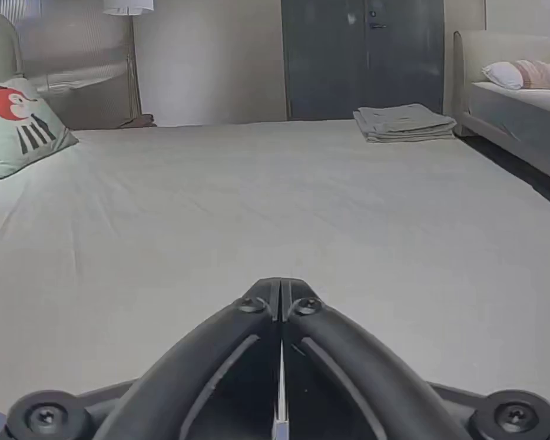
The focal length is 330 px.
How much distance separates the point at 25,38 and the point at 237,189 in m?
1.70

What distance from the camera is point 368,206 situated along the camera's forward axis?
0.63 metres

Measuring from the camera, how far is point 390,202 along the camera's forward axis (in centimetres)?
63.5

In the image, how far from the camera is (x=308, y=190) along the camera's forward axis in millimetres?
713

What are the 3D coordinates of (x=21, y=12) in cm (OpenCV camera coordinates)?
(-145.3, -103.2, 125.3)

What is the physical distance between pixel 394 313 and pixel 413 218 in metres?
0.24

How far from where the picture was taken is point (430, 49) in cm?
243.5

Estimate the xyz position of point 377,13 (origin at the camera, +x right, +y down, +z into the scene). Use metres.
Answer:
(0.873, -1.692, 2.331)

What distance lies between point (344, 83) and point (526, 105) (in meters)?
1.53

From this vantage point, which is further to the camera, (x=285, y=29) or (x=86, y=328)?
(x=285, y=29)

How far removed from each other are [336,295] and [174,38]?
2.85 meters

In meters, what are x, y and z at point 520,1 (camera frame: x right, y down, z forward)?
(2.326, -1.882, 2.064)

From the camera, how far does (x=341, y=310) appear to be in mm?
402

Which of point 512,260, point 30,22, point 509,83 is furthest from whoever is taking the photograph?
point 509,83

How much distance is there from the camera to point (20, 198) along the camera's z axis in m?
0.72

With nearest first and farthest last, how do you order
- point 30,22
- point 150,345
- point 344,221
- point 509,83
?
1. point 150,345
2. point 344,221
3. point 30,22
4. point 509,83

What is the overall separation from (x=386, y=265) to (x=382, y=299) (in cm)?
7.4

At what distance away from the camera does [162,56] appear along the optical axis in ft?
8.60

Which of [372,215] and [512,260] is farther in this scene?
[372,215]

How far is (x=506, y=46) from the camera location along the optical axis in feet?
7.00

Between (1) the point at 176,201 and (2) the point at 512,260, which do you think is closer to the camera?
(2) the point at 512,260

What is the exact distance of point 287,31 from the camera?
8.094 ft

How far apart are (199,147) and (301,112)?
1957 mm
